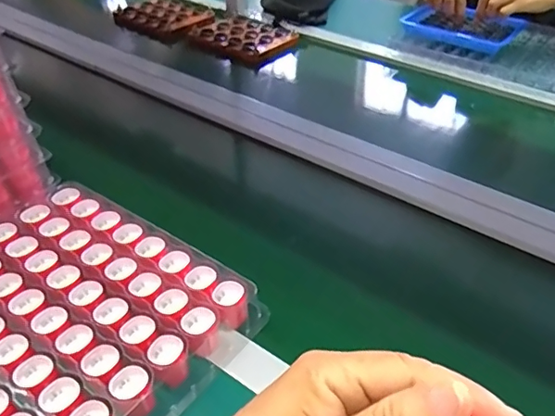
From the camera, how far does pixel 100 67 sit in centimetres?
99.7

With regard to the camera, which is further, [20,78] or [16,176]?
[20,78]

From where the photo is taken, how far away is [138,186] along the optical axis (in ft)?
5.823

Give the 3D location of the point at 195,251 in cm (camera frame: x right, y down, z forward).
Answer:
(-8.4, 4.5, 53.8)

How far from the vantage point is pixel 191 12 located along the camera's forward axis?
1.142 meters

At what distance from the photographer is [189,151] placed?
1.569m

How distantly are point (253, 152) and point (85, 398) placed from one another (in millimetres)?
1084

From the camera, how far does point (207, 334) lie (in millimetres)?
459

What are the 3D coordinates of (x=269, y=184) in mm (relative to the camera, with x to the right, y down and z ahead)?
(-24, -67, 1535)

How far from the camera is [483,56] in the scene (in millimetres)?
956

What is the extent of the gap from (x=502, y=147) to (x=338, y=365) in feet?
4.468

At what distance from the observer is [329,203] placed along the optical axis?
1.445 m

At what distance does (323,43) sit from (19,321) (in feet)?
2.719

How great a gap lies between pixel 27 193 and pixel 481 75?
76.1 cm

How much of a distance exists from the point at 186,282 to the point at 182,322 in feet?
0.171

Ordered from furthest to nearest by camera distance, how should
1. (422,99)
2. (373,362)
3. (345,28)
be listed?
1. (345,28)
2. (422,99)
3. (373,362)

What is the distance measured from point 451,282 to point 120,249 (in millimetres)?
818

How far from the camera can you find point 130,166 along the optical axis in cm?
174.1

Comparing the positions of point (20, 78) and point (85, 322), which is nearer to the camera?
point (85, 322)

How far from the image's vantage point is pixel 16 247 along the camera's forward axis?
0.540 m

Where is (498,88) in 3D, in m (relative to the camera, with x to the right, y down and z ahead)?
(0.391, -0.210, 0.919)

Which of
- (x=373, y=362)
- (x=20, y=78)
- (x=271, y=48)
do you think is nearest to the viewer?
(x=373, y=362)

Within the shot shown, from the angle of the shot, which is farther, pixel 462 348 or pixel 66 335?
pixel 462 348
